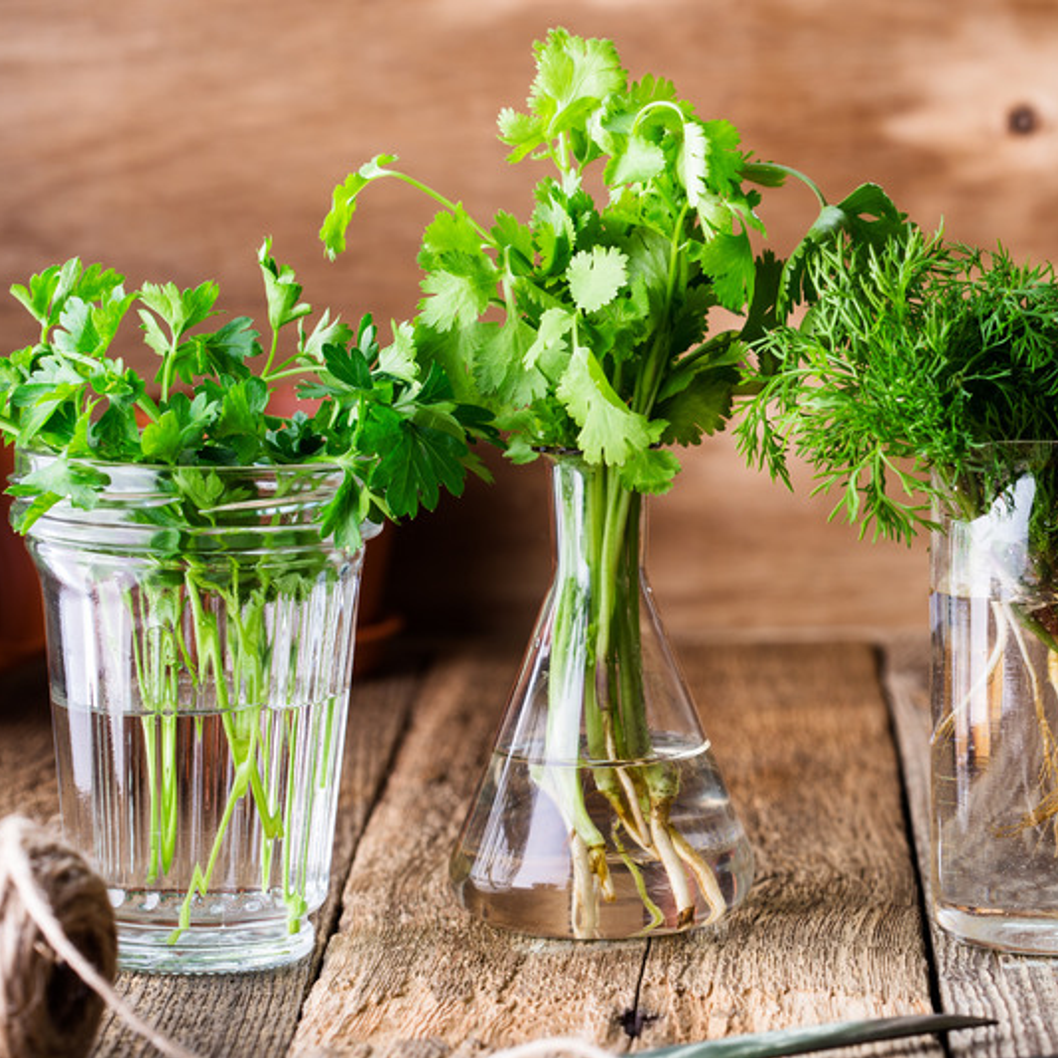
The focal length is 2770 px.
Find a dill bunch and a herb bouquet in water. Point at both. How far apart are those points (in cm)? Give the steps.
Dill bunch: pixel (1003, 382), depth: about 74.2 cm
Herb bouquet in water: pixel (608, 445), depth: about 72.7 cm
Offset across the image: about 10.6 cm
Depth offset = 74.2 - 72.7 = 1.5 cm
Distance = sqrt(offset across the image^2 + depth offset^2) = sqrt(10.6^2 + 1.5^2) = 10.7 cm
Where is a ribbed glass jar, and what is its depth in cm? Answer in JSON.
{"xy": [201, 701], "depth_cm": 73.7}
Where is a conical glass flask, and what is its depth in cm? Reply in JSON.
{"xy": [602, 753], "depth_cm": 77.1}
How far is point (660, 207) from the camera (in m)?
0.742
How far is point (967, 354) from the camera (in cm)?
73.8
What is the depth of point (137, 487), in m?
0.717
